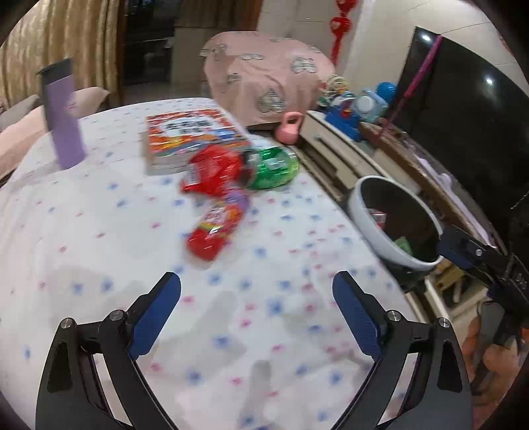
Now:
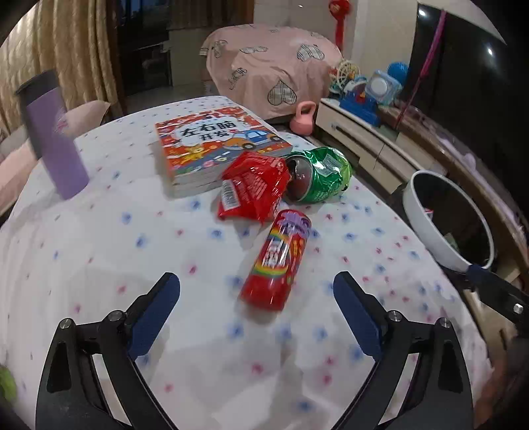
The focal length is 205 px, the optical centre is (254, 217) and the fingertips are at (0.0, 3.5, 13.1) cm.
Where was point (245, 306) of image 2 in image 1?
[188, 254]
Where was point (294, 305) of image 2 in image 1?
[227, 259]
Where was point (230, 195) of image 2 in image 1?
[193, 175]
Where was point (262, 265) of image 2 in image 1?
[203, 222]
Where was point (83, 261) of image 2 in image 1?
[74, 215]
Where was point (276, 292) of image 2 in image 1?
[211, 244]
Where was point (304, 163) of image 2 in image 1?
[255, 157]
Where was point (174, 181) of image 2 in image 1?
[153, 162]
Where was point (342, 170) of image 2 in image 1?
[289, 166]
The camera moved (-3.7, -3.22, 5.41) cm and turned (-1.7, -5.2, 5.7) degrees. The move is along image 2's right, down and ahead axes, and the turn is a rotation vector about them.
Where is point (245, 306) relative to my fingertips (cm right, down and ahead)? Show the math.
In image 1: (188, 254)
Lens distortion: small
Corrected for the turn = (188, 254) rotated by (1.7, 5.2, -5.7) degrees = (212, 252)
Disparity in y = 252 - 306 = -54 px
Pixels from centre = 252 - 217 = 35 px
Depth = (focal length * move down - pixels from centre * move ahead) / disparity = (205 * (-3.22) - 35 * 5.41) / (-54) = (-660.1 - 189.35) / (-54) = -849.45 / (-54) = 15.7 cm
Right of the camera: about -0.8 cm
Down from the camera: about 7.3 cm
Offset = (right, down, depth) - fingertips = (-0.8, 7.3, 15.7) - (0.0, 3.5, 13.1) = (-0.8, 3.8, 2.6) cm
If I closed now, would that point be between the fingertips? no
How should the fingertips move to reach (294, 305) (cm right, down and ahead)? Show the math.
In image 1: (227, 259)
Lens distortion: too large to triangulate
Estimated depth: about 15.1 cm
Right of the camera: about 3.2 cm
Down from the camera: about 7.1 cm
Offset = (right, down, depth) - fingertips = (3.2, 7.1, 15.1) - (0.0, 3.5, 13.1) = (3.2, 3.6, 2.0) cm
If I closed now, would that point be between the fingertips? no
